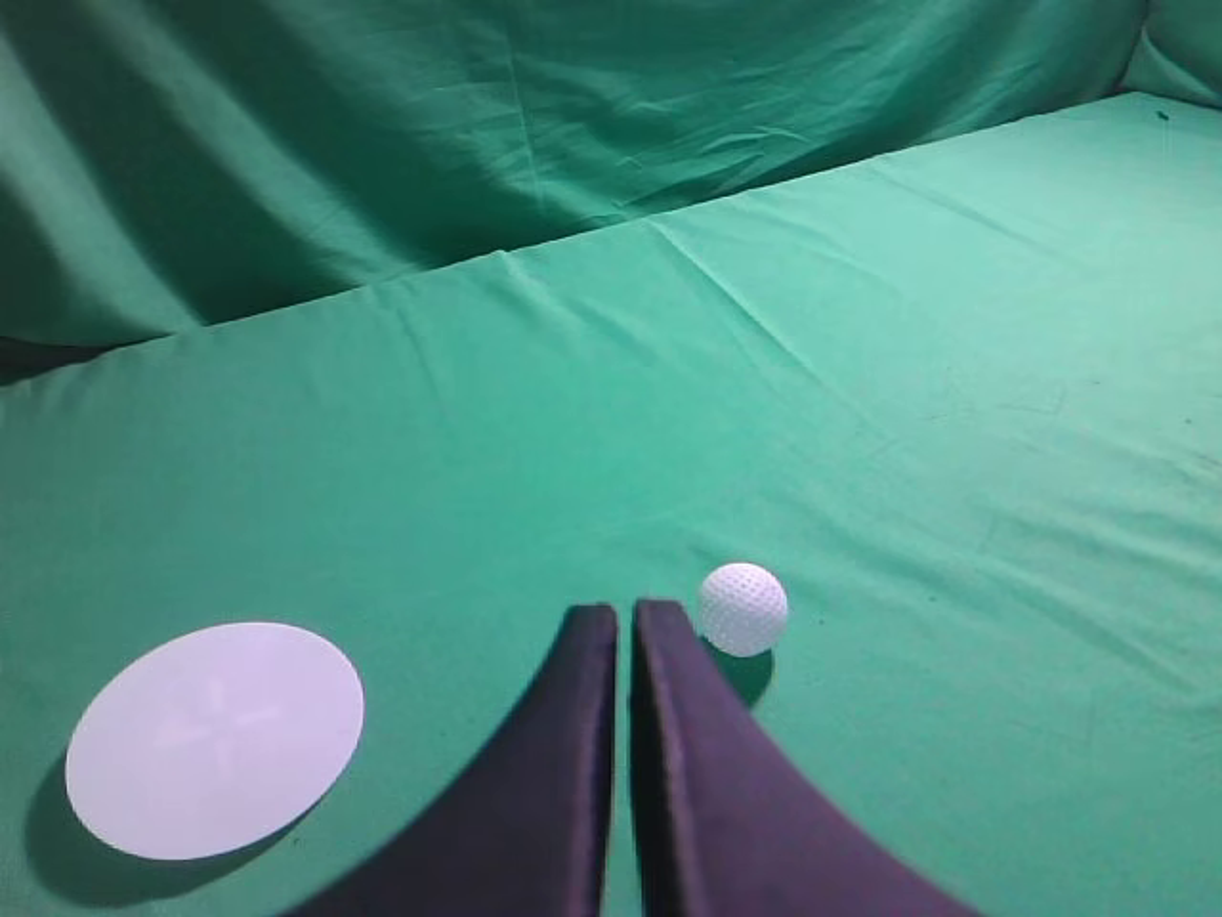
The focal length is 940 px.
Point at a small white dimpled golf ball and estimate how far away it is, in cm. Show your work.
Position in the image: (745, 606)
Edges: (743, 564), (743, 656)
Apparent size = 656 - 564 = 92 px
True size ≈ 3.9 cm
Depth = focal length · true size / apparent size = 940 · 3.9 / 92 = 39.8 cm
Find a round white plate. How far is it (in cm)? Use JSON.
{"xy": [226, 730], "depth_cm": 40.6}
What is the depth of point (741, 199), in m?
0.84
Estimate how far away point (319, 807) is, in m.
0.38
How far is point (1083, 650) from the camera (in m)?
0.40
